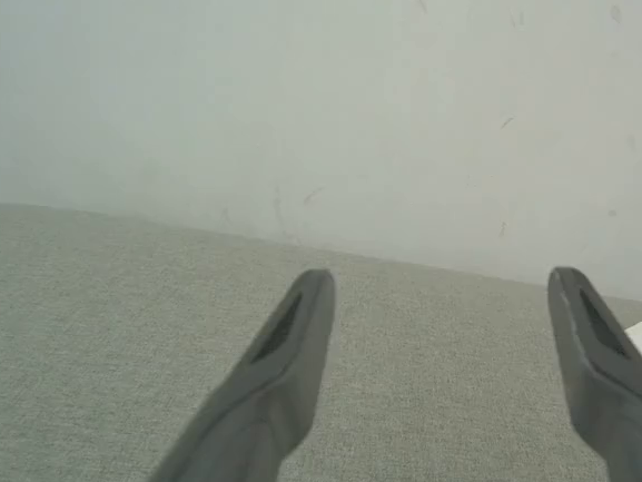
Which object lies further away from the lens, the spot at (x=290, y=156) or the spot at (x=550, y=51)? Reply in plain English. For the spot at (x=290, y=156) versus the spot at (x=550, y=51), the deeper object is the spot at (x=290, y=156).
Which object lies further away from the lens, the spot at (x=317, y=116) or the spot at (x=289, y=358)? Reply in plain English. For the spot at (x=317, y=116) versus the spot at (x=289, y=358), the deeper object is the spot at (x=317, y=116).
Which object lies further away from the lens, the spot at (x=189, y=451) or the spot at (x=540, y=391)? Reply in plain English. For the spot at (x=189, y=451) versus the spot at (x=540, y=391), the deeper object is the spot at (x=540, y=391).
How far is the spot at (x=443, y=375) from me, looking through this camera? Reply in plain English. The depth of the spot at (x=443, y=375) is 340 millimetres.
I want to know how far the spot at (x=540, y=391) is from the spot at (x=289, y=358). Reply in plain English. distance from the spot at (x=540, y=391) to the spot at (x=289, y=358) is roughly 292 millimetres
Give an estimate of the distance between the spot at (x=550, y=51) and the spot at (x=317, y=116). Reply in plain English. The Euclidean distance from the spot at (x=550, y=51) to the spot at (x=317, y=116) measures 256 millimetres.
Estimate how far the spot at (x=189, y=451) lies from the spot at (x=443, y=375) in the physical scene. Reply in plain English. The straight-line distance between the spot at (x=443, y=375) and the spot at (x=189, y=451) is 287 millimetres.
